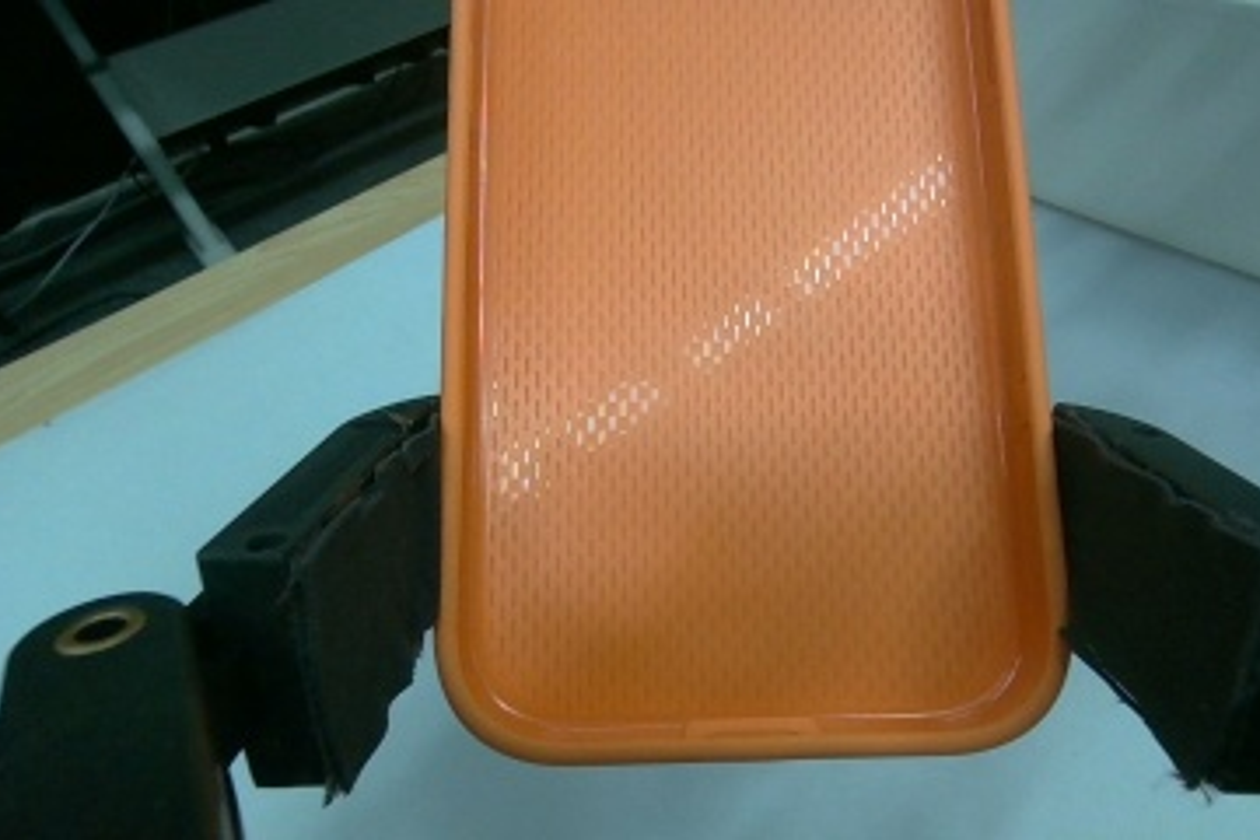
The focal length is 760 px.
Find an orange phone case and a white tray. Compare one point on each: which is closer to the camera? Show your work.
Orange phone case: pixel (743, 351), depth ≈ 9.4 cm
White tray: pixel (1223, 141), depth ≈ 26.5 cm
Comparison: 9.4 < 26.5
Closer: orange phone case
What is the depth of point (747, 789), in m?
0.19
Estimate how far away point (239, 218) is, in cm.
163.3
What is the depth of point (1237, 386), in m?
0.26
